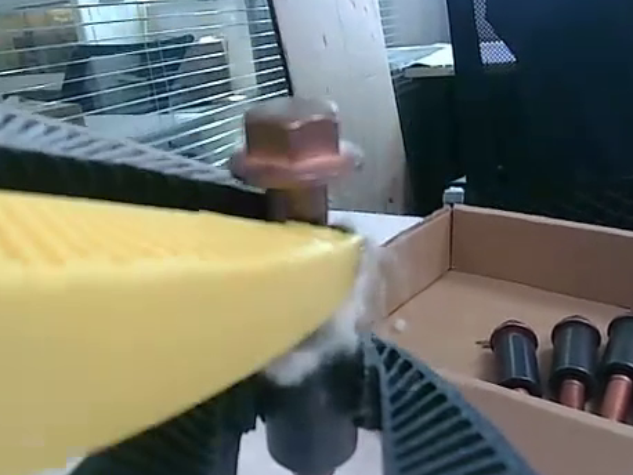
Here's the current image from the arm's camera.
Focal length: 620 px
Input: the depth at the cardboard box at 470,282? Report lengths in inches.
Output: ~14.6 inches.
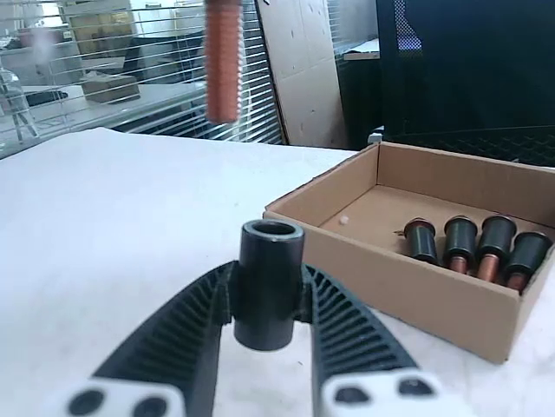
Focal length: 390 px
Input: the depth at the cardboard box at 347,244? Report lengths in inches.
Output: ~9.0 inches.
